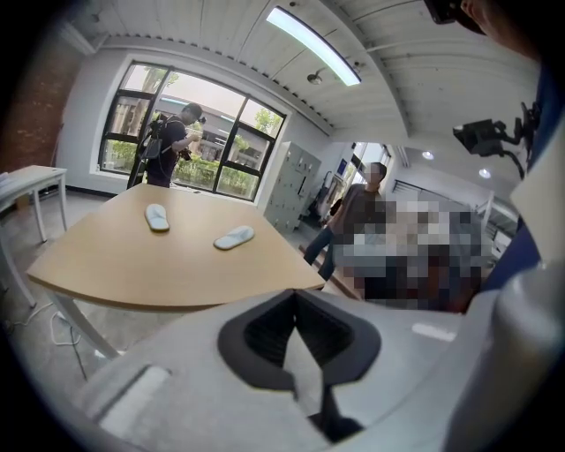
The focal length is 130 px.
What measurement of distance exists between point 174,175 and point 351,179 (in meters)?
5.25

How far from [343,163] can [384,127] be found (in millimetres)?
1785

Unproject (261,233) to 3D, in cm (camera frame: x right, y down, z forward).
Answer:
(-14.3, 5.6, 73.6)

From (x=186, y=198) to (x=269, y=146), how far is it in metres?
2.43

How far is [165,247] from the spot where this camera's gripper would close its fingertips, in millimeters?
458

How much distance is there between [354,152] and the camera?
12.894ft

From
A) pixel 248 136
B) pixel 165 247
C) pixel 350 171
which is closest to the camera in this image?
pixel 165 247

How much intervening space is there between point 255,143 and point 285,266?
9.269ft

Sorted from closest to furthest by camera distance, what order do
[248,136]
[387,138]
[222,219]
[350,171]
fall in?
[222,219] < [387,138] < [248,136] < [350,171]

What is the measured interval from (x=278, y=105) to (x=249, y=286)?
3.11 metres

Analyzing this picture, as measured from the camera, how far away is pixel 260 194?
275.2cm

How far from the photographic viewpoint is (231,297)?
0.30m

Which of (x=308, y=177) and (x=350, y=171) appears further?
(x=350, y=171)

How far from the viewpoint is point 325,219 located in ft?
12.19

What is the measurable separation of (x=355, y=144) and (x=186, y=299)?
15.756ft

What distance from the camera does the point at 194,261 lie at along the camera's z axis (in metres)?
0.35

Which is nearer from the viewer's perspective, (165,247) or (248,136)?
(165,247)

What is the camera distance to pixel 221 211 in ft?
2.66

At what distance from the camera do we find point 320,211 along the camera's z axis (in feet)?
11.20

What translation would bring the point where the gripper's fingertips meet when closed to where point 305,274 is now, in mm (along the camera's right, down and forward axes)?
(68, 155, 402)

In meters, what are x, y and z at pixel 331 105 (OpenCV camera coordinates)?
(0.846, -2.261, 1.954)

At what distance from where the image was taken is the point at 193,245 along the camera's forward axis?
16.11 inches

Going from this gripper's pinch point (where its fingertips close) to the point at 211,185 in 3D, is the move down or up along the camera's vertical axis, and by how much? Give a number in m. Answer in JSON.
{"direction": "up", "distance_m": 0.839}

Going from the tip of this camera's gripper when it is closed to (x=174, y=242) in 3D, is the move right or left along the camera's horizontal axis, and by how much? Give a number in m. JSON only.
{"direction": "left", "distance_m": 0.399}

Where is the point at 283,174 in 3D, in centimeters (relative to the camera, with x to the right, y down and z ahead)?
(-6.0, -92.1, 237.6)

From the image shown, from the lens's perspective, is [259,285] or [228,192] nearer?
[259,285]

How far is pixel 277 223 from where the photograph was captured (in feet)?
9.17
